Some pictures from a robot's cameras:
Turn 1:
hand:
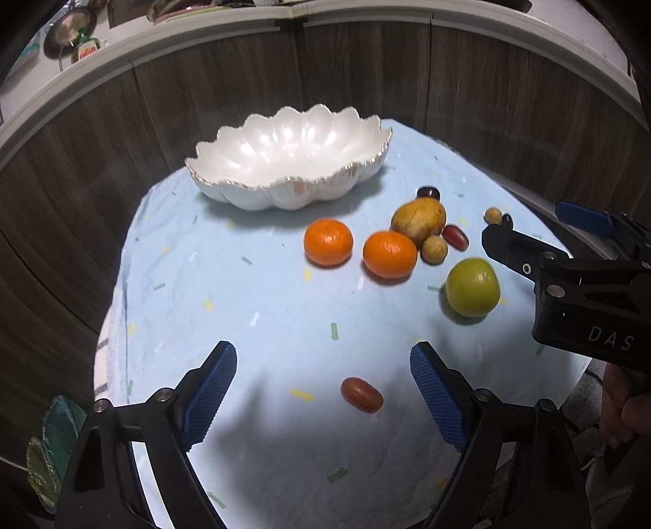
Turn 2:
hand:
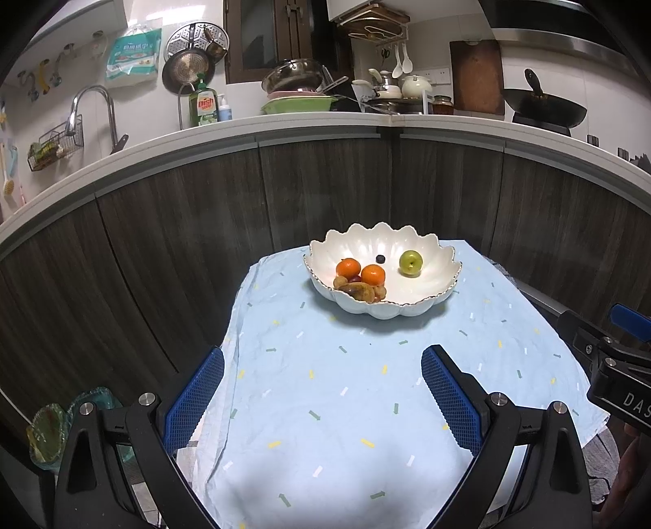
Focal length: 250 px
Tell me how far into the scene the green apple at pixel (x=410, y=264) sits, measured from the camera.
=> Approximately 45.6 cm.
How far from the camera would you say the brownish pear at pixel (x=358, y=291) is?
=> It's 35.5 cm away.
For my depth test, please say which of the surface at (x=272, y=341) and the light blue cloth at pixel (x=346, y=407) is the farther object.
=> It would be the surface at (x=272, y=341).
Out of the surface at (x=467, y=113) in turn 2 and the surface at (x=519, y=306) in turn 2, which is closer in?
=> The surface at (x=519, y=306) in turn 2 is closer to the camera.
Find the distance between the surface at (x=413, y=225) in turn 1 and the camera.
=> It's 22.1 cm away.
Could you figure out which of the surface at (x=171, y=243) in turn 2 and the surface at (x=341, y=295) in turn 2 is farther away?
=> The farther one is the surface at (x=171, y=243) in turn 2.
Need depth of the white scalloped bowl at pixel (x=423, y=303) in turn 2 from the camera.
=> 32.6 cm or so.
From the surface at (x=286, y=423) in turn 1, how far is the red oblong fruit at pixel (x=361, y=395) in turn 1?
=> 5.5 cm or so.
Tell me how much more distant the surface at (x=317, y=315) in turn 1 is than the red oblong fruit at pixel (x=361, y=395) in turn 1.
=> Something like 5.4 cm.
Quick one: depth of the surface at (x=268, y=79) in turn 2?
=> The surface at (x=268, y=79) in turn 2 sits about 75.4 cm away.
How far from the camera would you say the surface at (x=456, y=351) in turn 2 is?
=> Around 31.5 cm.
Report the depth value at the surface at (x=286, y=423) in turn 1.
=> Its depth is about 14.8 cm.
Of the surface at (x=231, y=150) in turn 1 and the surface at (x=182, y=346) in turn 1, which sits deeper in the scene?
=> Probably the surface at (x=231, y=150) in turn 1.
